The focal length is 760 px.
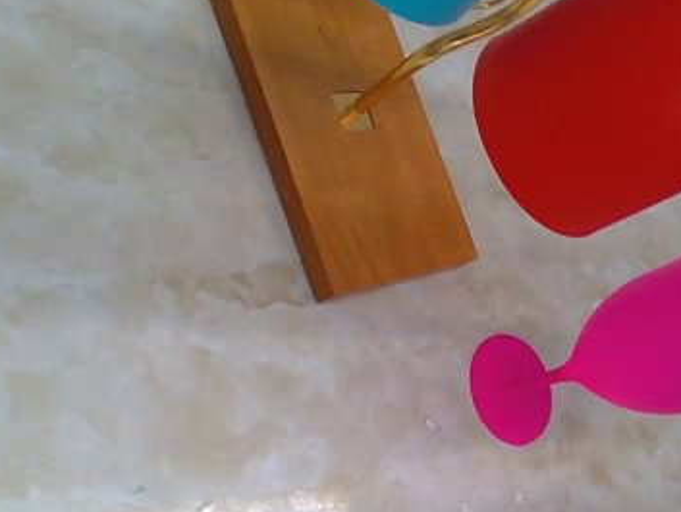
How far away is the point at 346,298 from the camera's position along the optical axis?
1.458 ft

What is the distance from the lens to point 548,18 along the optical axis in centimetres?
25.6

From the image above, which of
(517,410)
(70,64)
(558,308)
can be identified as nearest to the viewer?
(70,64)

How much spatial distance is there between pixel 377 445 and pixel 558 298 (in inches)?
8.12

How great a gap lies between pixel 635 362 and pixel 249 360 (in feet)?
0.652

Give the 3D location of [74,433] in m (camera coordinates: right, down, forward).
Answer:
(-0.117, 0.079, 0.337)

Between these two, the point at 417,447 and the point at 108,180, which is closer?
the point at 108,180

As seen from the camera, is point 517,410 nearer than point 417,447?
No

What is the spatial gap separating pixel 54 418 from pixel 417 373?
0.685 ft

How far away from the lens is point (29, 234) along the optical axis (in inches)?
14.08

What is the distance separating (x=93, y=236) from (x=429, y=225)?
19.9 cm

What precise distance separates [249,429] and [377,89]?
0.206 metres

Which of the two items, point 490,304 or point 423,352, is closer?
point 423,352

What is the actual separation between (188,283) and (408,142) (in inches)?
6.85

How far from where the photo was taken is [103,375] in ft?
1.159

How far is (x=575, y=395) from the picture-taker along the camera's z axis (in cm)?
52.9

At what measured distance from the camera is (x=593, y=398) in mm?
537

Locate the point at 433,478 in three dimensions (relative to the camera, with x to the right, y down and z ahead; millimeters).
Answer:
(55, 131, 435)

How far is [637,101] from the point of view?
0.756 feet

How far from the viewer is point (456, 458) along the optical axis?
0.449m

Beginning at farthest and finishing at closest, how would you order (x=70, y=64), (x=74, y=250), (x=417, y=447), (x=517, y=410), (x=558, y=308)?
1. (x=558, y=308)
2. (x=517, y=410)
3. (x=417, y=447)
4. (x=70, y=64)
5. (x=74, y=250)

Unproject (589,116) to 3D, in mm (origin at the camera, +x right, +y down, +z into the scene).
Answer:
(80, -44, 241)

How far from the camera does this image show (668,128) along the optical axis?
0.230m
